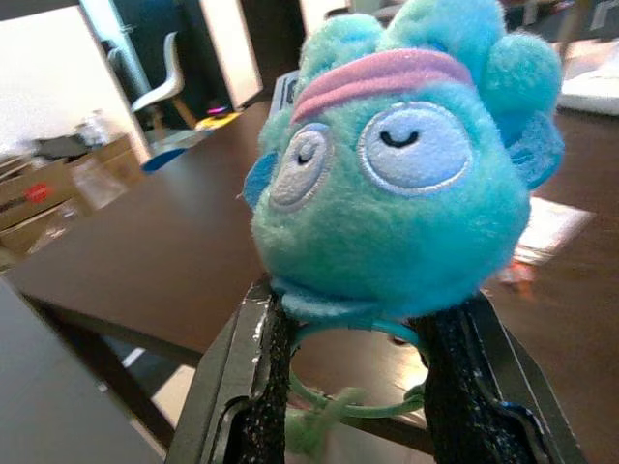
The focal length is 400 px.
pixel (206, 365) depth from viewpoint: 76 mm
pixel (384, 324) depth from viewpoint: 81 mm
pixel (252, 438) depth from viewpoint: 67 mm
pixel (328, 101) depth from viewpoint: 84 mm
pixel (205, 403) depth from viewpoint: 69 mm
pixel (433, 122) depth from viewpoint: 75 mm
